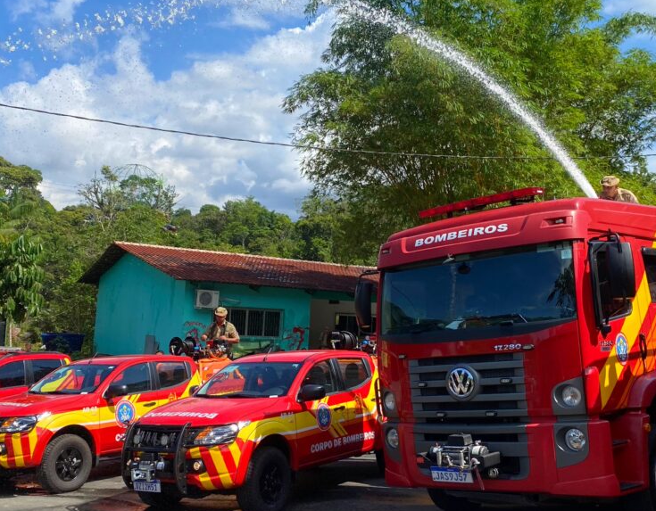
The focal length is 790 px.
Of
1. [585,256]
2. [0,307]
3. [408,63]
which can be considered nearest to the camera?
[585,256]

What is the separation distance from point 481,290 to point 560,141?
10298mm

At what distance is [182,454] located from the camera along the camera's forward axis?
7.98m

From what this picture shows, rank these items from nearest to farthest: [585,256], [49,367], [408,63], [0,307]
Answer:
[585,256] < [49,367] < [408,63] < [0,307]

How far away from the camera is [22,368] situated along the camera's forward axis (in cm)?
1252

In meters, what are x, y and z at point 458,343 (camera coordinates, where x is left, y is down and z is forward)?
(-1.13, 0.76, 6.98)

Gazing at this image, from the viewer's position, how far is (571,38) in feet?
56.8

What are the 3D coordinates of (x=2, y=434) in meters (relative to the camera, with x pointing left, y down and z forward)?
(3.93, 2.16, 9.43)

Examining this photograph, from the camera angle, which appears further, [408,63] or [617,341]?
[408,63]

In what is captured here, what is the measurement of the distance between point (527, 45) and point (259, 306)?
38.0 ft

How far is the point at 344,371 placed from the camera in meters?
9.93

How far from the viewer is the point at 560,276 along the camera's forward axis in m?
6.71

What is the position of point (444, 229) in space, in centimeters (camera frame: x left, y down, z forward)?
(-109, -25, 759)

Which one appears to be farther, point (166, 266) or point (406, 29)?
point (166, 266)

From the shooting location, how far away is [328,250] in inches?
1914

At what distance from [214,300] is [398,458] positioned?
628 inches

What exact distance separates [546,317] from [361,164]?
1133 cm

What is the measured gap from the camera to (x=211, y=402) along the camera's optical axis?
349 inches

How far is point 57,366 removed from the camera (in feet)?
42.1

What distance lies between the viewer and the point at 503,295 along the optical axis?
6919 millimetres

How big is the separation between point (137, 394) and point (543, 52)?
11.1 metres

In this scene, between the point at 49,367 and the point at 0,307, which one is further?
the point at 0,307

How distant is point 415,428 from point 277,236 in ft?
190
